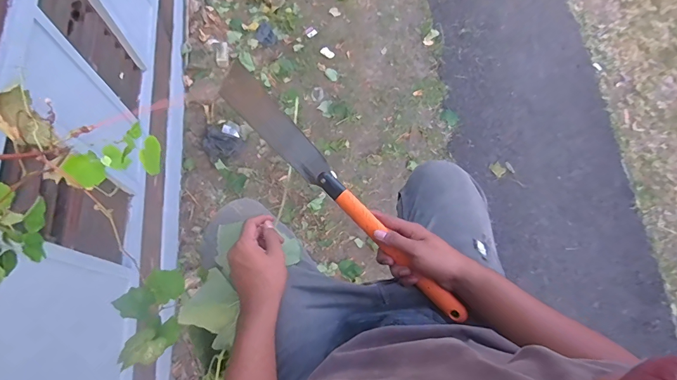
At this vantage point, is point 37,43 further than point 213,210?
No

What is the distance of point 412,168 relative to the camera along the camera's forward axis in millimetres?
2632

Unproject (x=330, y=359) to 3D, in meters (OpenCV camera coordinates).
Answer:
(-0.009, 0.203, 0.448)

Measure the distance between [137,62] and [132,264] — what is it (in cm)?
109.2

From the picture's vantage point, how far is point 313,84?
2880 mm

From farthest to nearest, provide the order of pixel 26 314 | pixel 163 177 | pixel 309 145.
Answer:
1. pixel 163 177
2. pixel 26 314
3. pixel 309 145

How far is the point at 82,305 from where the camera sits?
1464 millimetres

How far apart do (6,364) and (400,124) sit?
2378 millimetres

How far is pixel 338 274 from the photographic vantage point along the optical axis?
236.9 centimetres

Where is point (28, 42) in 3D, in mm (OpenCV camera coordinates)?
(-1006, -481, 1217)

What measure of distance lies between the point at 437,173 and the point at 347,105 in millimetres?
2199

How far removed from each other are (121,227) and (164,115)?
2.857 ft

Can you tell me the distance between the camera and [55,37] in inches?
52.90

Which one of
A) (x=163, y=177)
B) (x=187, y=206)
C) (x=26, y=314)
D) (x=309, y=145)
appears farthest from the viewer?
(x=187, y=206)

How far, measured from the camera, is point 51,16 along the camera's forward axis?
137.6 cm

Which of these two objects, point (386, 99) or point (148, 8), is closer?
point (148, 8)

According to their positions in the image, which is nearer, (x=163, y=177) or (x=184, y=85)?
(x=163, y=177)

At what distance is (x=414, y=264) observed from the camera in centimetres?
55.5

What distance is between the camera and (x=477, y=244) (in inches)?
24.67

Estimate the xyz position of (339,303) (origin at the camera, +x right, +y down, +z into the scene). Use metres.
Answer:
(0.002, 0.181, 0.600)

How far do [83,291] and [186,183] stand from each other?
112.2cm

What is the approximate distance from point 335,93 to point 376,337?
100.42 inches

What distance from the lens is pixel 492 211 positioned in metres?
2.568
